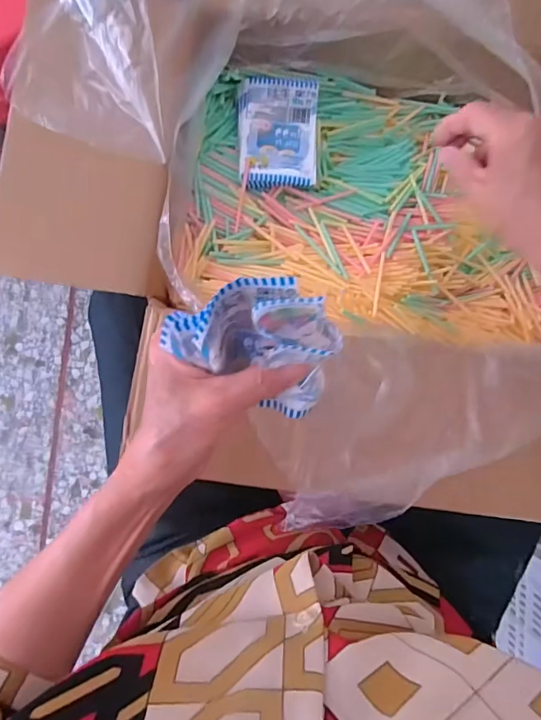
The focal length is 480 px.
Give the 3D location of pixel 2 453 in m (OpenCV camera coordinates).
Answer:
(-0.578, 0.201, 1.028)

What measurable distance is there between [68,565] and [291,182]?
14.06 inches

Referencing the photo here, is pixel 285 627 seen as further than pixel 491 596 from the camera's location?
No

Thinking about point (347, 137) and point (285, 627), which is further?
point (347, 137)

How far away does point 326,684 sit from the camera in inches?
8.87

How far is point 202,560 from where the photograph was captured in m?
0.429

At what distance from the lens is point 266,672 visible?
0.227 meters

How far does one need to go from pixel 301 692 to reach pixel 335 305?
28.9 centimetres

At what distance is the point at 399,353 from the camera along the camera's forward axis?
373 mm

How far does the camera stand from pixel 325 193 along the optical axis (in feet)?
1.530

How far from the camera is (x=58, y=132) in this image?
364mm

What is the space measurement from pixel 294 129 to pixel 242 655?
1.375 ft

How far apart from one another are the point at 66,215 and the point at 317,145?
0.773ft

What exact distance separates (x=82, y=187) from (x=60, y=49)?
0.113m

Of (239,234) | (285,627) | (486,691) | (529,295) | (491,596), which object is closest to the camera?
(486,691)

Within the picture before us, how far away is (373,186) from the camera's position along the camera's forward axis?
0.474 metres

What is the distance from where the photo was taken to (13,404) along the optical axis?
1037mm

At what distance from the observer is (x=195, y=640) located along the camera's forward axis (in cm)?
24.4

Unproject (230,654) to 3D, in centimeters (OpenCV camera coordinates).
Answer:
(-2.0, 14.7, 23.9)

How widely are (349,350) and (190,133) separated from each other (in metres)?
0.227

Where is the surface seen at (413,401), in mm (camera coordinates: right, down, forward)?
(110, 32, 366)

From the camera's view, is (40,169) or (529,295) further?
(529,295)

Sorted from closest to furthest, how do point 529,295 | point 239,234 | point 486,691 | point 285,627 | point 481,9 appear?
point 486,691
point 285,627
point 481,9
point 239,234
point 529,295
